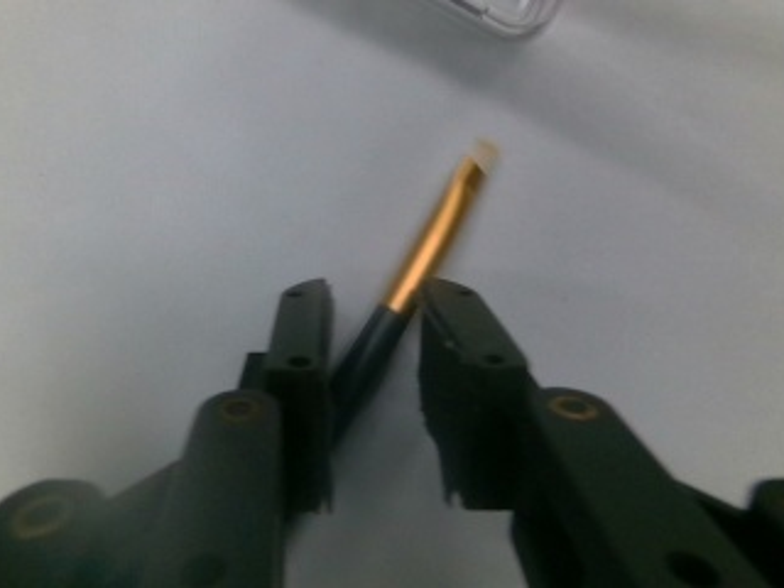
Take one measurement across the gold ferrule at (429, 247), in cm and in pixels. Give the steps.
Actual size ≈ 3.7 cm
Edges: (394, 311), (477, 164)
Apparent size = sqrt((477 - 394)^2 + (311 - 164)^2) = 169 px
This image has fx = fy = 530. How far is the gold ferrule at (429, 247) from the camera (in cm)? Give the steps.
Depth = focal length * actual size / apparent size = 530 * 3.7 / 169 = 11.6 cm
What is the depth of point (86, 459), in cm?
11.1
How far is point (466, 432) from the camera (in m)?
0.073
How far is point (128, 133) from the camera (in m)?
0.119
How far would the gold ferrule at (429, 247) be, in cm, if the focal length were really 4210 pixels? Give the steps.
Depth = focal length * actual size / apparent size = 4210 * 3.7 / 169 = 92.2 cm
